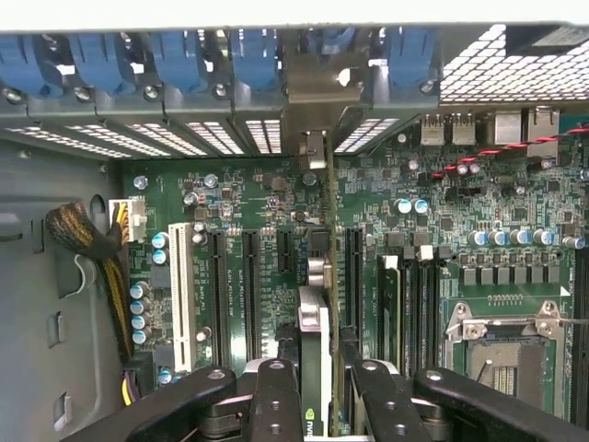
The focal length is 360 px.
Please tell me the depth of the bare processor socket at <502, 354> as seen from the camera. 22.4 centimeters.
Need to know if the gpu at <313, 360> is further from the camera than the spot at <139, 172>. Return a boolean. False
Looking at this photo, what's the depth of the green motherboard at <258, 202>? 21.8 centimeters.
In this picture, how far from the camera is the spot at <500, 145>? 19.1 centimeters.
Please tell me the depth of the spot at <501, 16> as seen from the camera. 6.7 centimeters.
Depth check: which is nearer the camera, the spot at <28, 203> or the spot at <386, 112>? The spot at <386, 112>.
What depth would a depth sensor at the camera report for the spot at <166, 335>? 22.0 centimeters.
